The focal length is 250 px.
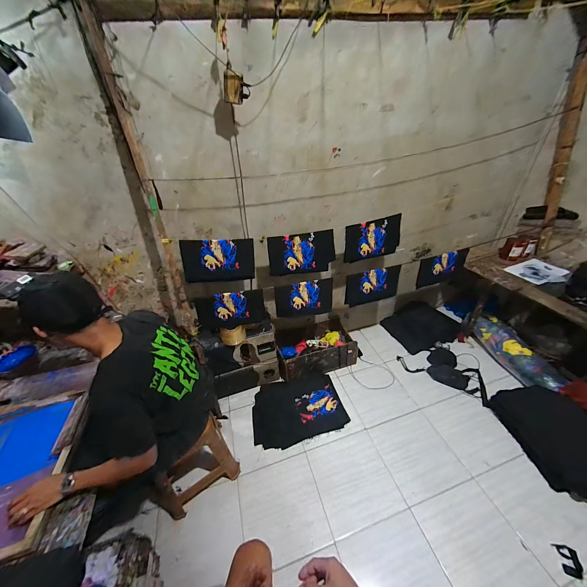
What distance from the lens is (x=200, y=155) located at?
1274mm

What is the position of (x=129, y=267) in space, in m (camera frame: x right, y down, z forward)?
(-0.992, -0.159, 1.503)

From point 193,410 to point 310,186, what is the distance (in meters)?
1.363

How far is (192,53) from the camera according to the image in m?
1.050

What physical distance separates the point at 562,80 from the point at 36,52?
2.874m

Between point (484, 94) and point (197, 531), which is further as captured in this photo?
point (484, 94)

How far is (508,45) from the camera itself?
1484 mm

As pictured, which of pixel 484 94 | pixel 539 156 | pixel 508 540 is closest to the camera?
pixel 508 540

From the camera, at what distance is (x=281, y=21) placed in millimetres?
1069

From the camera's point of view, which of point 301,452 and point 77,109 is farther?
point 301,452

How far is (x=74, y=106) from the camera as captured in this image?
40.80 inches

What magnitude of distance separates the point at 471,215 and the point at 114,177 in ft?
8.519

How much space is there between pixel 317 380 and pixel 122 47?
2.101m

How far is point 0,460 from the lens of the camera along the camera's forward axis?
1.007m

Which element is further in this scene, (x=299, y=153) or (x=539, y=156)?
(x=539, y=156)

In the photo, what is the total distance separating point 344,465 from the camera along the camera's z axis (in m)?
1.479

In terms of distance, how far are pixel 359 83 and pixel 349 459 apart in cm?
212.0

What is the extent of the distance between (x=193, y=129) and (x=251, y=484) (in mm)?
1903

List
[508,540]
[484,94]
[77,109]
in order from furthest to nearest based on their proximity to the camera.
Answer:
[484,94]
[508,540]
[77,109]

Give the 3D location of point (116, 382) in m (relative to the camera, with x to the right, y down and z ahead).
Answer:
(-0.579, 0.290, 0.812)

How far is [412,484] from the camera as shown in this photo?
1.416 metres

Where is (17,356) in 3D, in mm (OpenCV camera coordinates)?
(-1552, 356, 1402)

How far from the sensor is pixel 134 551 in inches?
42.54
